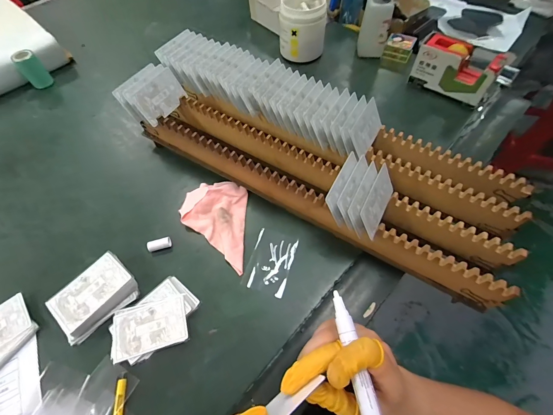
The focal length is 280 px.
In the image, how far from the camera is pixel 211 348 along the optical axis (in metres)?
0.332

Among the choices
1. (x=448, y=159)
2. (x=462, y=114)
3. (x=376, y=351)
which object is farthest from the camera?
(x=462, y=114)

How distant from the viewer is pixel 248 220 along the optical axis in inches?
16.49

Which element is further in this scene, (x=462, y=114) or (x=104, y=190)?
(x=462, y=114)

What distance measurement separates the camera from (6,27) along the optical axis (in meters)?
0.618

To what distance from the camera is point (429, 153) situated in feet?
1.349

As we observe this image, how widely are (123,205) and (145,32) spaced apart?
52.8cm

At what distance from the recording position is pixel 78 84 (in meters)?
0.609

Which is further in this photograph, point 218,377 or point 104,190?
point 104,190

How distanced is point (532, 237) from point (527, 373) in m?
0.518

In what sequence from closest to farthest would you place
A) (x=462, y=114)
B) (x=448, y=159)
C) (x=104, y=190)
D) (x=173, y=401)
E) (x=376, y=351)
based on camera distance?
(x=376, y=351) < (x=173, y=401) < (x=448, y=159) < (x=104, y=190) < (x=462, y=114)

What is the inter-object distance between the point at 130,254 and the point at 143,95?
235 mm

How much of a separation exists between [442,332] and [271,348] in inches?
36.27

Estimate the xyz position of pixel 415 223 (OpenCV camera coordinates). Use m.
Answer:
(0.187, 0.022, 0.376)

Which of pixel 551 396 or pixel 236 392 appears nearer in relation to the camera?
pixel 236 392

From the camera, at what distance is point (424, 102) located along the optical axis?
0.520 m

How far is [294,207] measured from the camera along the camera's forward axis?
40.5 cm

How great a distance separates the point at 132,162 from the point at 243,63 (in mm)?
252

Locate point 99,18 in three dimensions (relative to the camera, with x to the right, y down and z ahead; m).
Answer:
(-0.474, -0.506, 0.749)

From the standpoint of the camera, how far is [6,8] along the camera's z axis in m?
0.677

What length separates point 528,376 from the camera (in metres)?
0.939

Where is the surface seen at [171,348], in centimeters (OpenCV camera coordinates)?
(-12.3, 16.4, 32.7)

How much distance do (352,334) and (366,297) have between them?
0.145 metres
